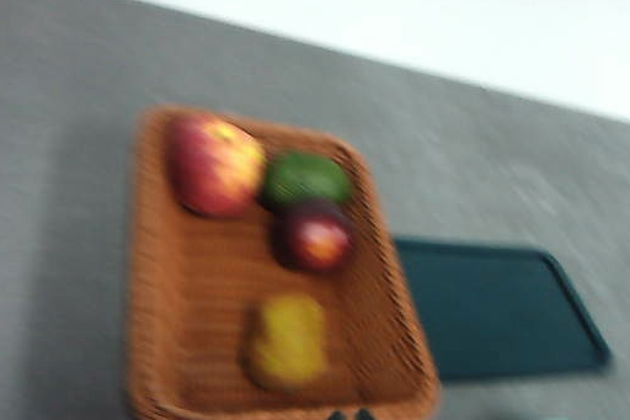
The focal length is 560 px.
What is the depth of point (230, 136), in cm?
43.5
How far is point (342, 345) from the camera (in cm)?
44.0
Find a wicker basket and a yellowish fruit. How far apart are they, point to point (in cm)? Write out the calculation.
Wicker basket: pixel (193, 366), depth: about 37.9 cm
Yellowish fruit: pixel (287, 344), depth: about 36.2 cm
Gap in the image plane: about 6.7 cm
Depth gap = 37.9 - 36.2 = 1.7 cm
Distance = sqrt(gap in the image plane^2 + depth gap^2) = sqrt(6.7^2 + 1.7^2) = 6.9 cm
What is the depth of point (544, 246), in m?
0.658
